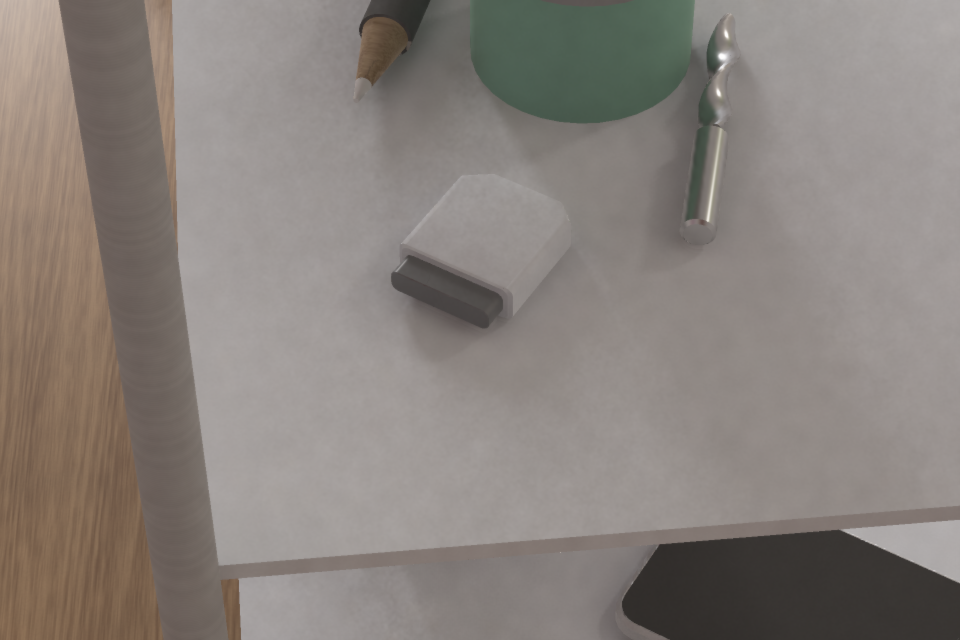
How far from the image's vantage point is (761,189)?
0.64 m

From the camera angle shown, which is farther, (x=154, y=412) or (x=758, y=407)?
(x=758, y=407)

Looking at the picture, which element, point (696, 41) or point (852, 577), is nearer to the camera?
point (696, 41)

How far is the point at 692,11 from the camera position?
65.6 centimetres

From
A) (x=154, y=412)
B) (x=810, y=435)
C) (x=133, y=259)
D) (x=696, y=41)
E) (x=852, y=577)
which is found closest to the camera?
(x=133, y=259)

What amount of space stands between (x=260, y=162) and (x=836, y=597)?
0.968 ft

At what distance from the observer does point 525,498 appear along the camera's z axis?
1.870 ft

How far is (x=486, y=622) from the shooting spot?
0.84 meters

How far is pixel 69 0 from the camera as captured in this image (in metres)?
0.43

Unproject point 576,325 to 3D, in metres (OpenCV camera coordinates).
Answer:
(0.024, 0.001, 0.607)

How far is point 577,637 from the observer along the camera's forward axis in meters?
0.84

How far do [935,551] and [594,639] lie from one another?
0.12m

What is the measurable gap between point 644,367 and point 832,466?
0.05m

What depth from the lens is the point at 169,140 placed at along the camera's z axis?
101.3 centimetres

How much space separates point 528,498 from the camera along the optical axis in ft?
1.87

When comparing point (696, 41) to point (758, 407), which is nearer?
point (758, 407)

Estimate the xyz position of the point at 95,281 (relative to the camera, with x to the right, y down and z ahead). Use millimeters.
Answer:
(-148, -15, 959)

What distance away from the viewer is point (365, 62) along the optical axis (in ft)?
2.15

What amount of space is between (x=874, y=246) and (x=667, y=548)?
0.25m

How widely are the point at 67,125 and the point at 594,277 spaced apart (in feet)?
1.49

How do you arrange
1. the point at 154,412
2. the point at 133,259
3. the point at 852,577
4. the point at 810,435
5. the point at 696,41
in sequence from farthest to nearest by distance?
the point at 852,577 > the point at 696,41 > the point at 810,435 > the point at 154,412 > the point at 133,259

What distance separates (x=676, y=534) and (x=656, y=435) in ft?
0.09

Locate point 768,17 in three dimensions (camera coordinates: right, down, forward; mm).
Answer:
(79, -83, 685)
